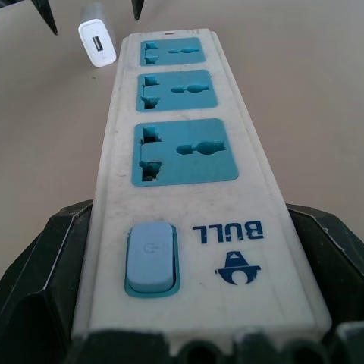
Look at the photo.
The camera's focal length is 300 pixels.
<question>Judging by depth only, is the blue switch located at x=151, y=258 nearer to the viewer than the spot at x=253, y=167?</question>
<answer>Yes</answer>
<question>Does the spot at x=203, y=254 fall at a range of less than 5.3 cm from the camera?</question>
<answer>No</answer>
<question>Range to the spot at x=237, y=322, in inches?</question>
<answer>Approximately 2.5 in</answer>
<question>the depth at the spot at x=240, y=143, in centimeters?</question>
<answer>Approximately 10.0 cm</answer>
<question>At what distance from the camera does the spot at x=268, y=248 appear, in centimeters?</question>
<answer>Approximately 7.2 cm</answer>
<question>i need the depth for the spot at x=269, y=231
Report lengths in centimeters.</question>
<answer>Approximately 7.5 cm</answer>
